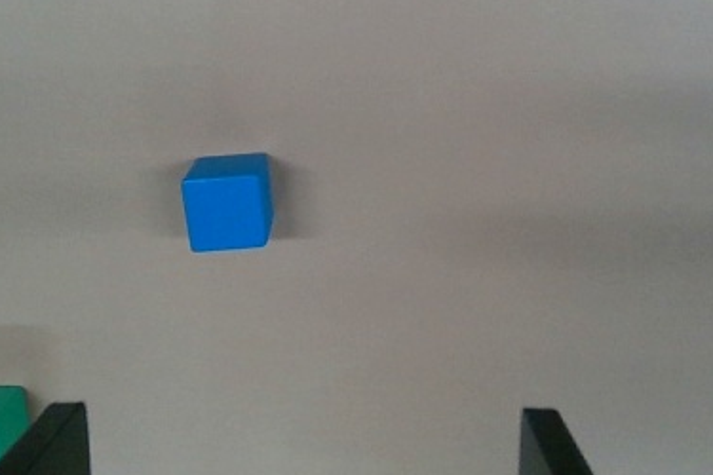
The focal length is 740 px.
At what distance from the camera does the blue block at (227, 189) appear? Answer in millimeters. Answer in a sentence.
From the lens, the blue block at (227, 189) is about 456 millimeters away.
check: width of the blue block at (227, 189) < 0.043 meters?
no
